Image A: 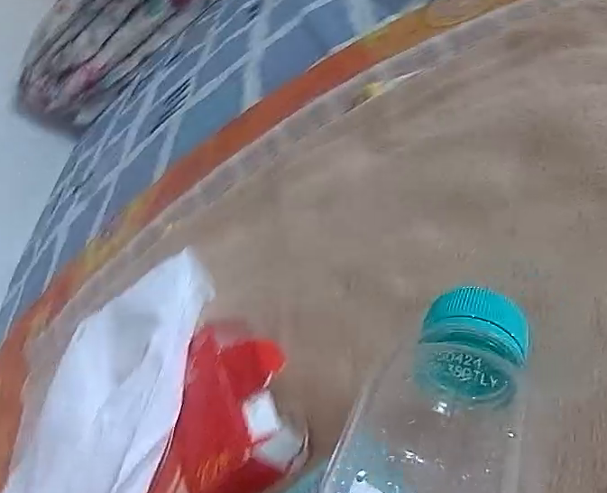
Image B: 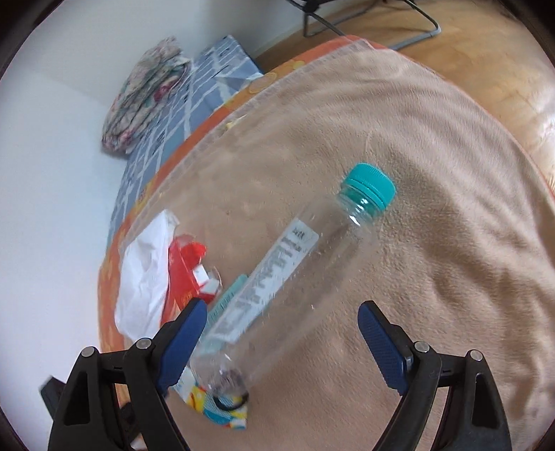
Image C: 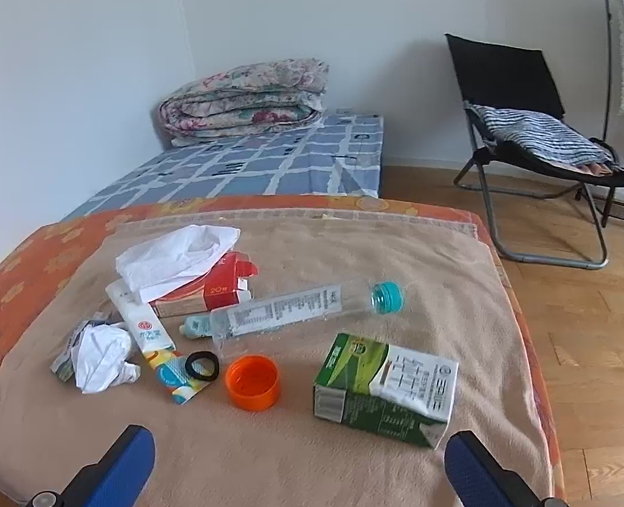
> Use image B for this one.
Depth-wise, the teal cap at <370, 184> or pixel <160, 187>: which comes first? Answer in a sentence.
Between the teal cap at <370, 184> and pixel <160, 187>, the lens is nearest to the teal cap at <370, 184>.
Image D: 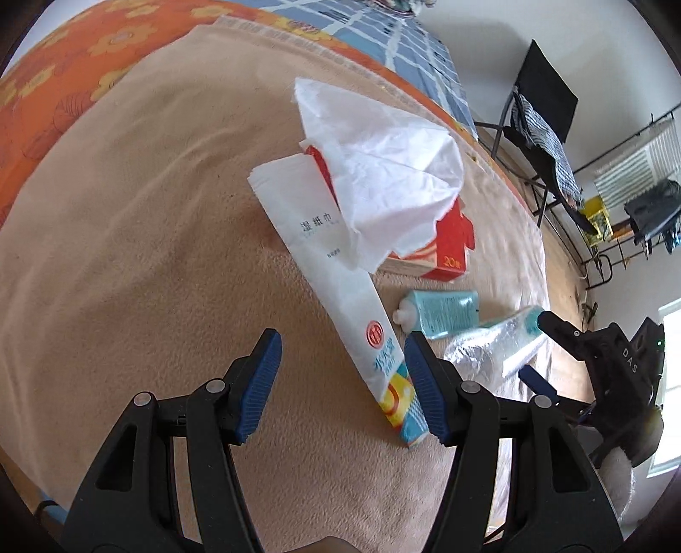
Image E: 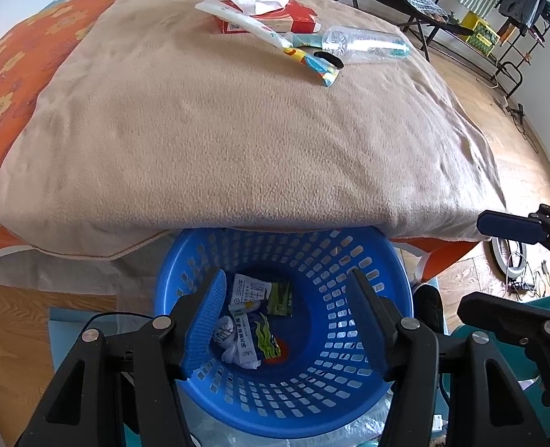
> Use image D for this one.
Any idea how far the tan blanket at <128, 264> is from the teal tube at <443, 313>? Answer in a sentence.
Going straight from the tan blanket at <128, 264> to the teal tube at <443, 313> covers 8.4 inches.
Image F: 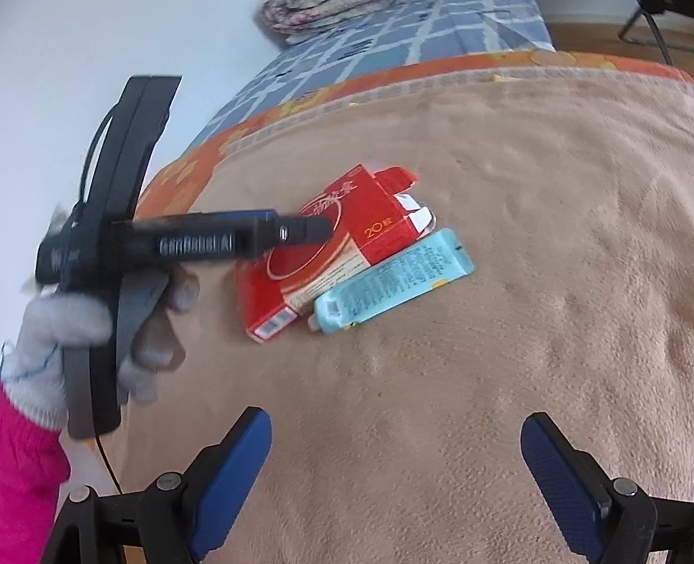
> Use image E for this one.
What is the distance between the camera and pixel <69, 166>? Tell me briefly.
Pixel <69, 166> has a depth from the camera of 6.2 inches.
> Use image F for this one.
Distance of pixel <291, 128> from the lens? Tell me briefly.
The camera is separated from pixel <291, 128> by 17.3 inches.
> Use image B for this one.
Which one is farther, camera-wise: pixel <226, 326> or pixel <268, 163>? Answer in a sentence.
Between pixel <268, 163> and pixel <226, 326>, the one that lies farther from the camera is pixel <268, 163>.
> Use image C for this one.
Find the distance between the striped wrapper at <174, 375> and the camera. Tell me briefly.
The striped wrapper at <174, 375> sits 11.6 inches from the camera.
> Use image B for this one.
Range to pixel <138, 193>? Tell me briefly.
Pixel <138, 193> appears at a camera distance of 24.7 inches.
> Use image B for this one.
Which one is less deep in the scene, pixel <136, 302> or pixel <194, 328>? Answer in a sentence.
Between pixel <136, 302> and pixel <194, 328>, the one closer to the camera is pixel <194, 328>.
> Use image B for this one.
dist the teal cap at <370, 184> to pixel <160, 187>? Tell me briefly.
The teal cap at <370, 184> and pixel <160, 187> are 14.7 inches apart.
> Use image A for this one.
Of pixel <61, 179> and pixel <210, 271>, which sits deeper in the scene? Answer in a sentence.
When pixel <61, 179> and pixel <210, 271> are compared by camera distance, the farther is pixel <61, 179>.
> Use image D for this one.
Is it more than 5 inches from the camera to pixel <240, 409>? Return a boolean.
false
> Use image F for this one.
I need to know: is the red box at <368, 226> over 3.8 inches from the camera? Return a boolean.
true
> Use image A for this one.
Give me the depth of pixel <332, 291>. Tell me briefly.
The distance from the camera to pixel <332, 291> is 10.0 inches.
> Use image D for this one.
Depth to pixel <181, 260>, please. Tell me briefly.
The camera depth at pixel <181, 260> is 4.9 inches.
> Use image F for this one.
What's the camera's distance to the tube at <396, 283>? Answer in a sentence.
The distance between the lens and the tube at <396, 283> is 8.5 inches.
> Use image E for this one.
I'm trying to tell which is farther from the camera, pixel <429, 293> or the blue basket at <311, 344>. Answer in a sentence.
From the camera's viewpoint, the farther of pixel <429, 293> and the blue basket at <311, 344> is pixel <429, 293>.
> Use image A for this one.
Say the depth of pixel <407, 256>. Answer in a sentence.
The estimated depth of pixel <407, 256> from the camera is 9.3 inches.
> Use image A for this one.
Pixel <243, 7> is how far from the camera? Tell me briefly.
Pixel <243, 7> has a depth from the camera of 37.6 inches.
